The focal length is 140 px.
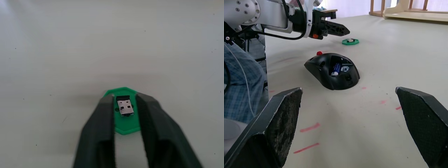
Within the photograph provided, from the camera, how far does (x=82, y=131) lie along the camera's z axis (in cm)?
6.6

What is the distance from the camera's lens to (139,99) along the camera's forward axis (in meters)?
0.088

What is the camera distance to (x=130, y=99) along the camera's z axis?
14.1cm
